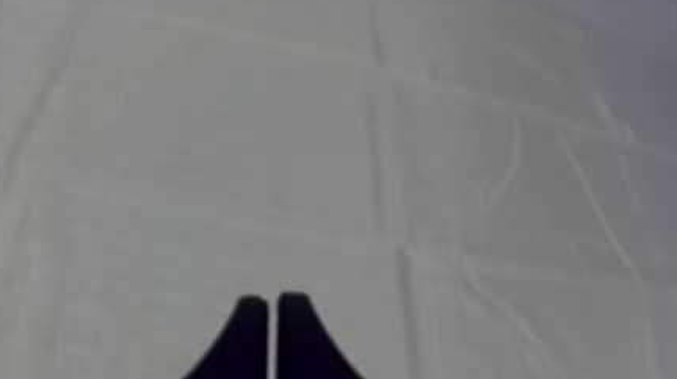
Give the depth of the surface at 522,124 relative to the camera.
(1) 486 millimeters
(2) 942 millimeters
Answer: 1
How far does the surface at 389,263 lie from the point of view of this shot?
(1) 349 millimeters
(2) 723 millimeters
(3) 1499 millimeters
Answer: 1
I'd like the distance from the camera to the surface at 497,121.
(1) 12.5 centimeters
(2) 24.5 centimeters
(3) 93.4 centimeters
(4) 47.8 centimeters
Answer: 4
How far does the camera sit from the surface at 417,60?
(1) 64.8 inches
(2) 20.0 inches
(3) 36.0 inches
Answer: 2
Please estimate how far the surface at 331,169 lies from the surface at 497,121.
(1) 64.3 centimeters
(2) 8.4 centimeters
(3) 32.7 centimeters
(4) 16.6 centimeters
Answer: 4
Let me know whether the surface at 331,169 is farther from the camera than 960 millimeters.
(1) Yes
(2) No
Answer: 2
